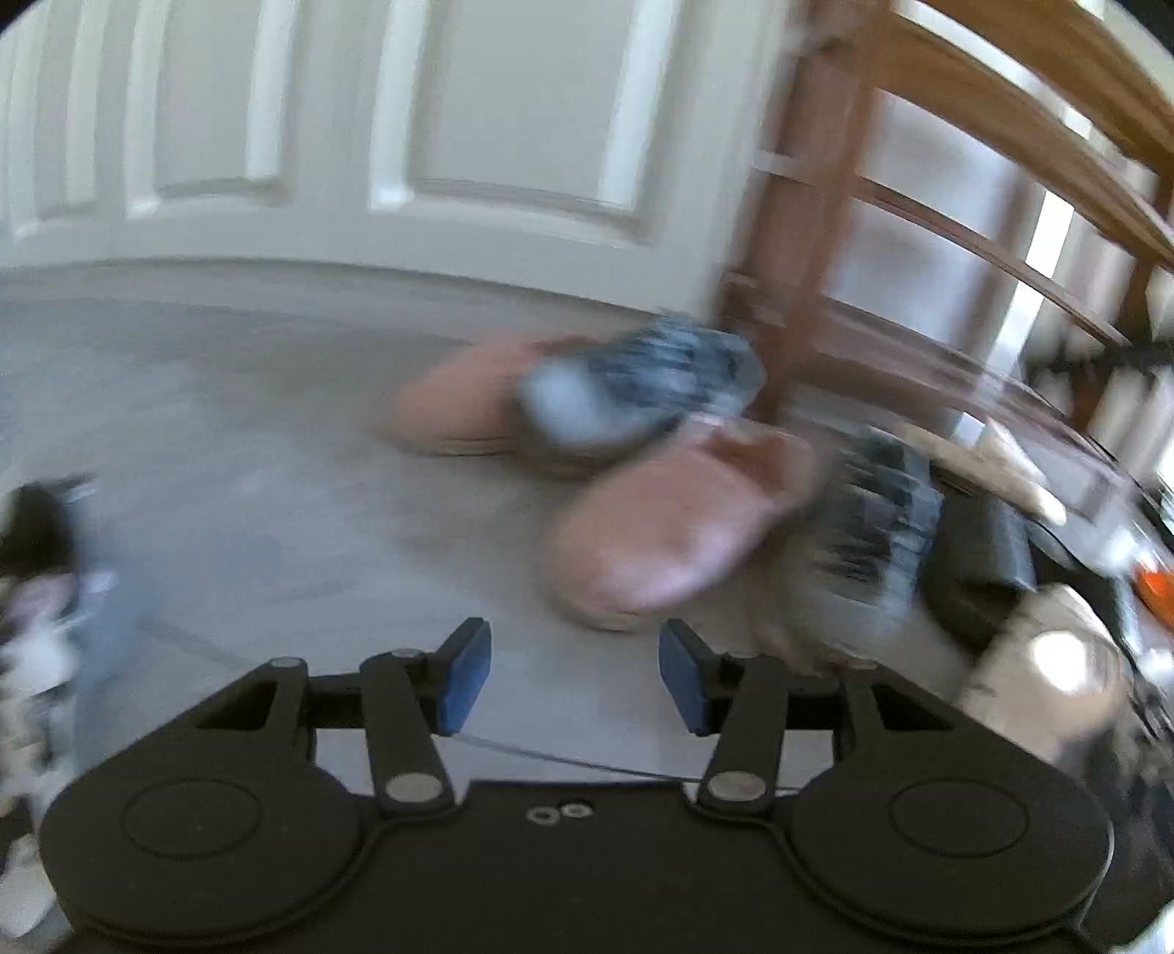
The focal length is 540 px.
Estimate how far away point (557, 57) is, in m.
0.343
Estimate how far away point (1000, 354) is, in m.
0.752
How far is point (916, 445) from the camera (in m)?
0.490
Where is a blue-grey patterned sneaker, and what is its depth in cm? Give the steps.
Position in the image: (593, 405)
Endpoints: (616, 339), (653, 438)
Size in pixels = sqrt((653 - 616)^2 + (438 - 339)^2) = 106 px
True size: about 7.8 cm
Distance = focal length * true size / size in pixels = 540 * 7.8 / 106 = 39.7 cm
